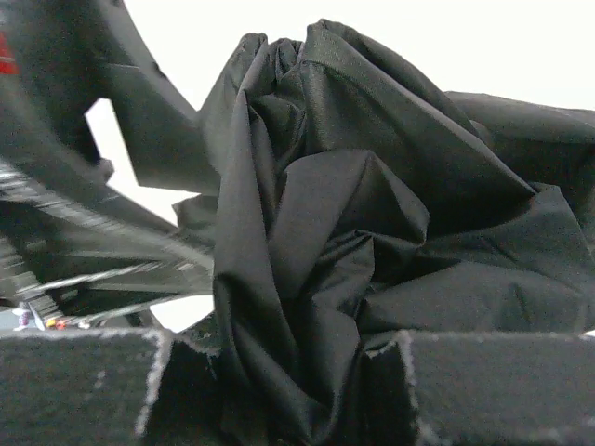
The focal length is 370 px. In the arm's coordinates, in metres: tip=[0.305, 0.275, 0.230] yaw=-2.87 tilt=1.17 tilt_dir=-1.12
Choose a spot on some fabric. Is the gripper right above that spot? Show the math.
Fabric: at (387, 203)
Where the gripper would land: (393, 291)
Gap right in the picture ≈ 0.042 m
Gap up in the picture ≈ 0.009 m
Picture right, in the arm's axes = (cos(yaw), sin(yaw)) = (cos(-2.87), sin(-2.87)) = (-0.963, -0.268)
Picture up, in the arm's axes = (-sin(yaw), cos(yaw)) = (0.268, -0.963)
Move = gap right * picture right + gap up * picture up = 0.042 * (-0.963, -0.268) + 0.009 * (0.268, -0.963) = (-0.038, -0.020) m
New position = tip + move = (0.305, 0.275) + (-0.038, -0.020) = (0.267, 0.255) m
Length of the move = sqrt((-0.038)^2 + (-0.020)^2) = 0.043 m
Lined up (within 0.02 m)? 0.043 >= 0.02, so no
